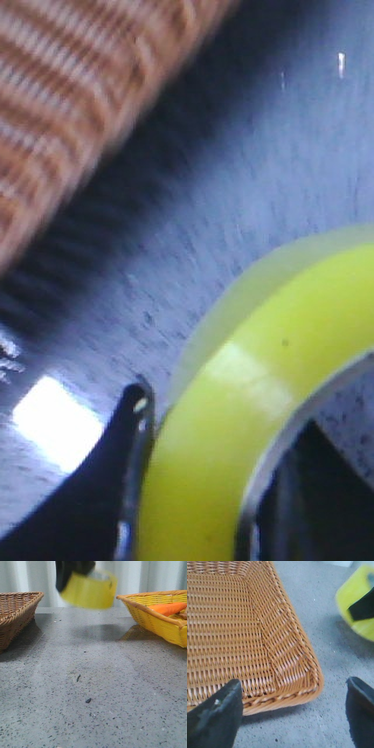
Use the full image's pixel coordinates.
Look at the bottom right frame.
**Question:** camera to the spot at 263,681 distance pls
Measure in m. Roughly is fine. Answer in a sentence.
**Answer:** The camera is separated from the spot at 263,681 by 0.29 m.

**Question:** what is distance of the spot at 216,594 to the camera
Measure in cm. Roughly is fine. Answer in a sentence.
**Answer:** The estimated depth of the spot at 216,594 from the camera is 38 cm.

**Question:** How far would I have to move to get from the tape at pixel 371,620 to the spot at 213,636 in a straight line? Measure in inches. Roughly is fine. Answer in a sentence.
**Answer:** A straight line from the tape at pixel 371,620 to the spot at 213,636 would be 9 in long.

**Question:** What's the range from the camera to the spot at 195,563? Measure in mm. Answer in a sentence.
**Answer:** In camera coordinates, the spot at 195,563 has a depth of 398 mm.

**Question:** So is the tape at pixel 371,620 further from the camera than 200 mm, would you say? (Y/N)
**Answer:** Y.

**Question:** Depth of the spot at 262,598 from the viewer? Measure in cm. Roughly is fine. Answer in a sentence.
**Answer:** Along the camera's viewing axis, the spot at 262,598 is 37 cm out.

